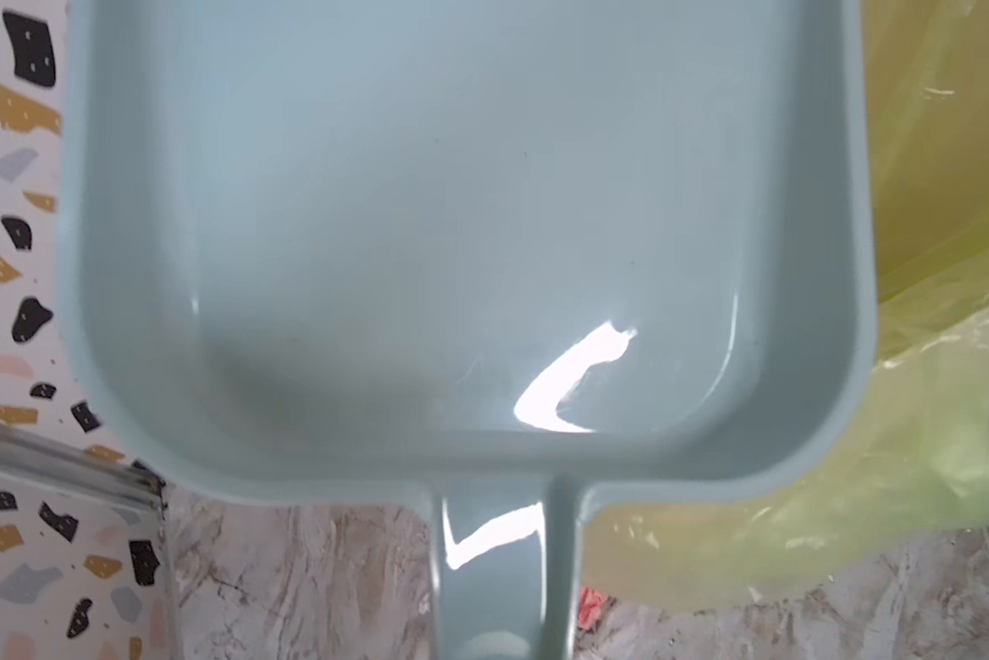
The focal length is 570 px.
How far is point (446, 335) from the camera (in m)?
0.102
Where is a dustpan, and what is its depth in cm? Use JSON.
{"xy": [468, 224], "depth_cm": 10.3}
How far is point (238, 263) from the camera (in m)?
0.097
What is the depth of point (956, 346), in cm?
13.2
